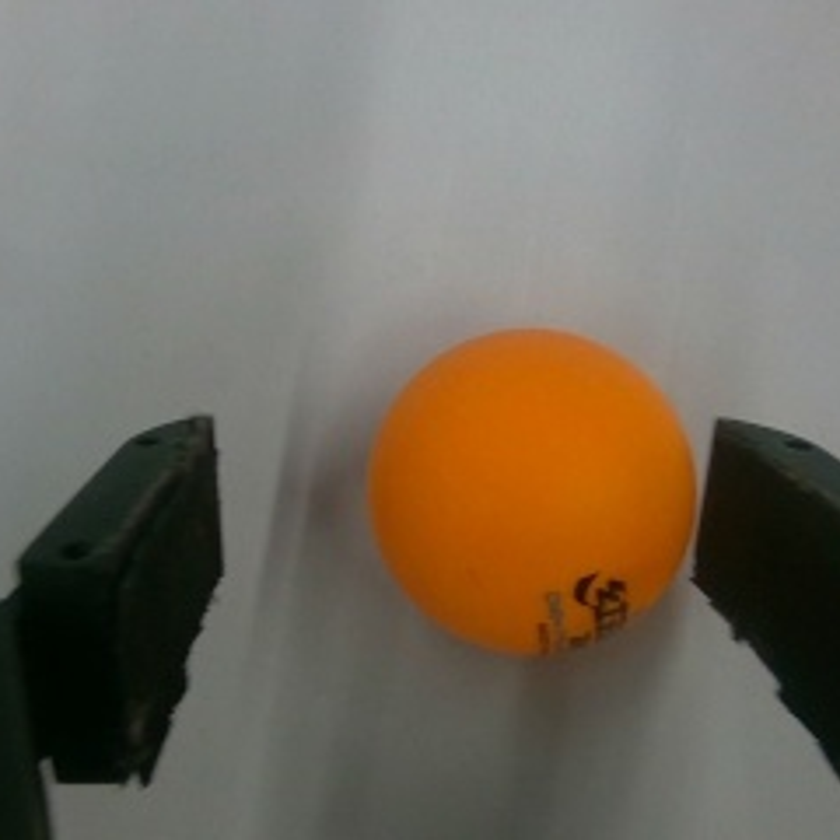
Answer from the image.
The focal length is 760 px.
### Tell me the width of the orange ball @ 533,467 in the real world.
About 3.7 centimeters across.

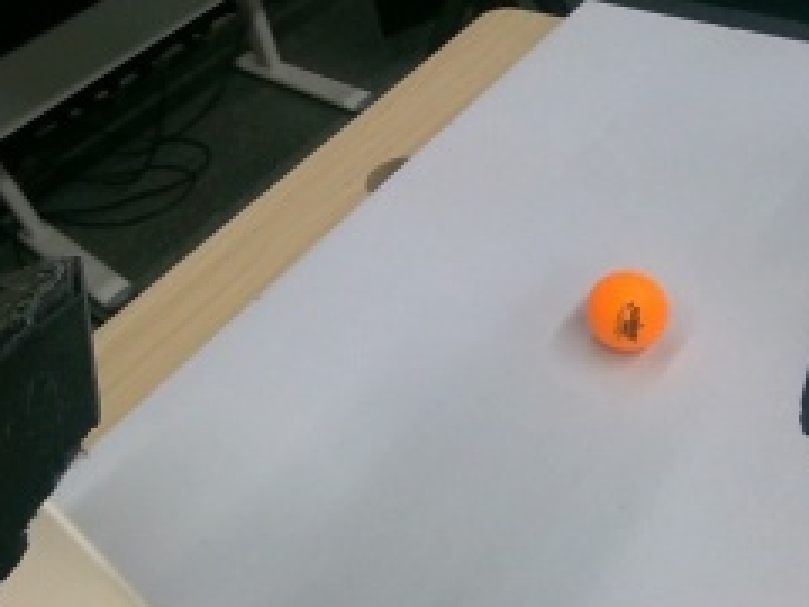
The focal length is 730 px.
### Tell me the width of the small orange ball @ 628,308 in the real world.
About 3.9 centimeters across.

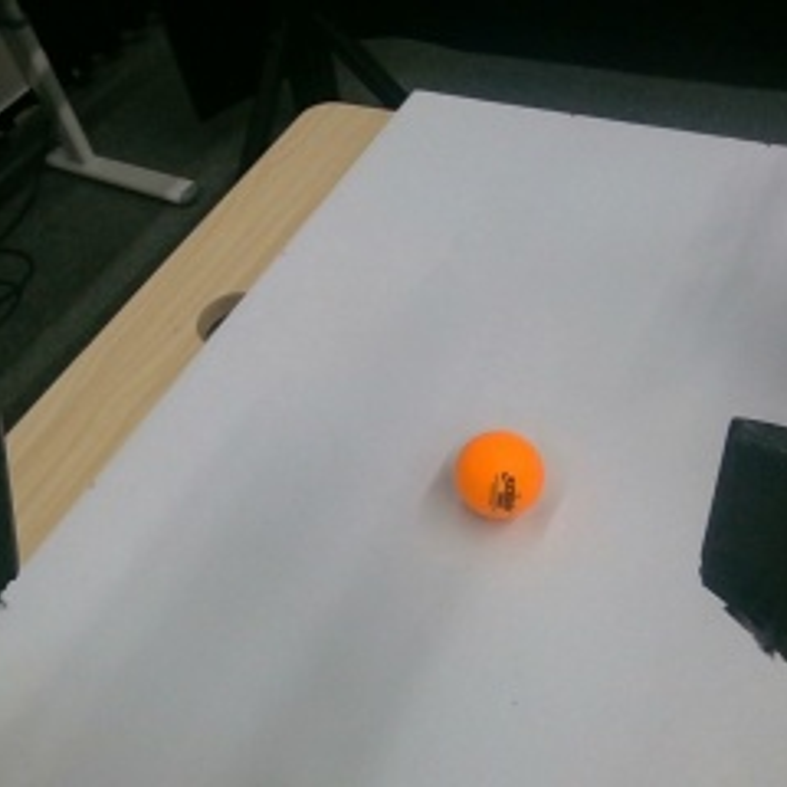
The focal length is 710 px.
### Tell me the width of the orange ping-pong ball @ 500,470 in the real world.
About 3.7 centimeters across.

